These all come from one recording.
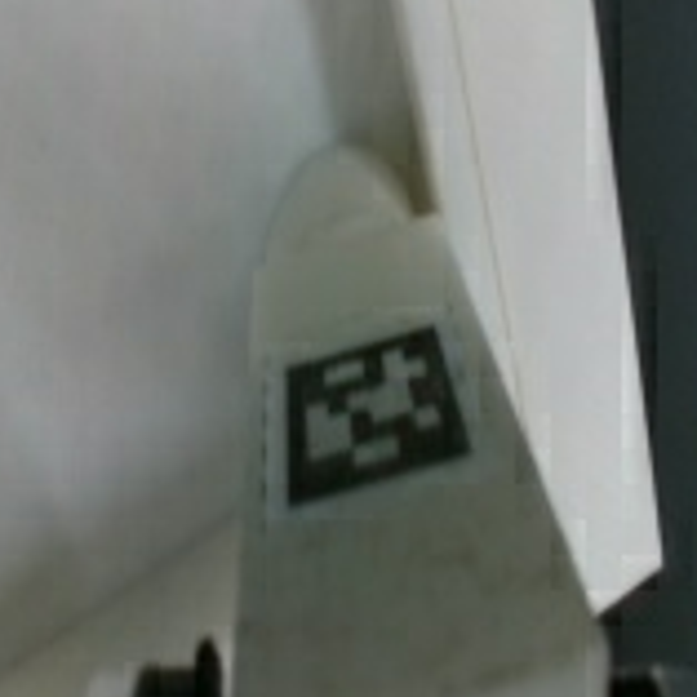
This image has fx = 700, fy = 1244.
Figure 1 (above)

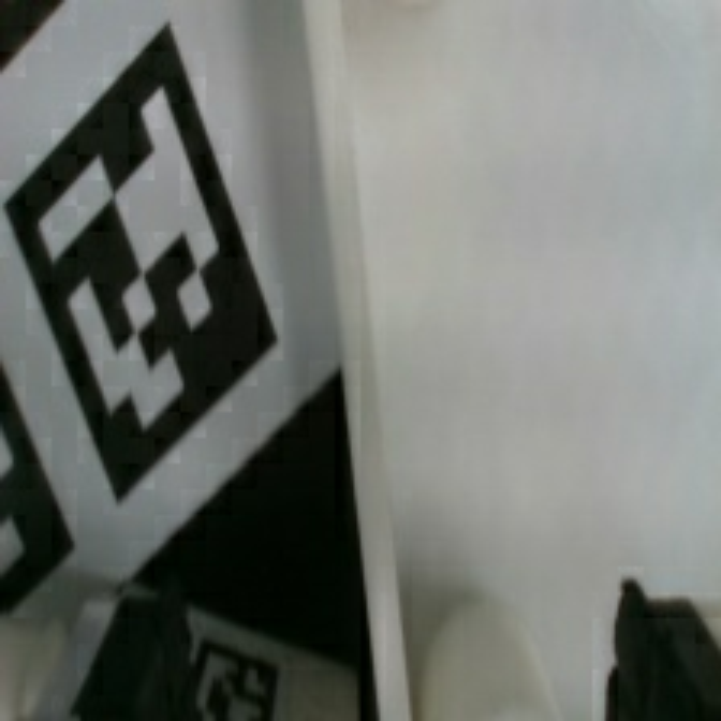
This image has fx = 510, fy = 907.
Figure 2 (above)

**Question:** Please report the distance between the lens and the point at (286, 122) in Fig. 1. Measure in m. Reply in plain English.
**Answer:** It's roughly 0.138 metres from the lens.

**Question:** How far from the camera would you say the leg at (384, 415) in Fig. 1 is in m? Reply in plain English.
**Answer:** 0.087 metres.

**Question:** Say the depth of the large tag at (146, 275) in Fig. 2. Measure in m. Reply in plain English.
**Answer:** Estimated at 0.124 metres.

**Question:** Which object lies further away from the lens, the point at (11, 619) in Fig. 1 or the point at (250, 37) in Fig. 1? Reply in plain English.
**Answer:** My answer is the point at (11, 619) in Fig. 1.

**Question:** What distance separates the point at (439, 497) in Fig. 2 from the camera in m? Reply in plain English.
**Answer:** Around 0.132 metres.

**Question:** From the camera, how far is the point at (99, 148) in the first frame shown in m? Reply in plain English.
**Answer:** The depth is 0.137 metres.

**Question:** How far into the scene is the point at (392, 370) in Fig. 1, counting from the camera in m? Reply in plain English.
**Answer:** I'd estimate 0.092 metres.

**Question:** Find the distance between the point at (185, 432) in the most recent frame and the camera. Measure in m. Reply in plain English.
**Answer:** Depth: 0.129 metres.

